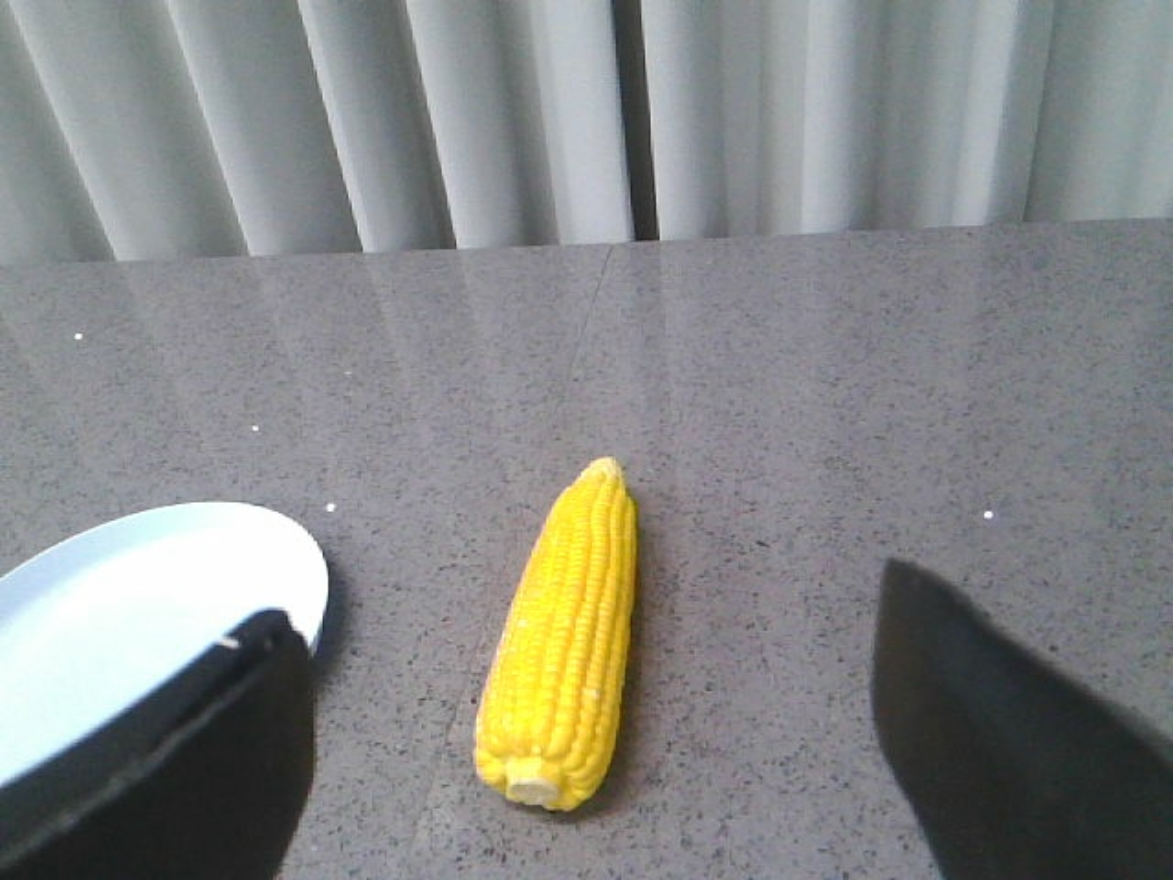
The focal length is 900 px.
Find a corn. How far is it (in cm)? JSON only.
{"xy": [547, 715], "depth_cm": 31.1}
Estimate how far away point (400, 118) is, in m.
0.745
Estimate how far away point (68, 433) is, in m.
0.595
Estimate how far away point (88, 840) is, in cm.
6.8
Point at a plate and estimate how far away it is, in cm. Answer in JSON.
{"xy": [107, 613], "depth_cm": 44.2}
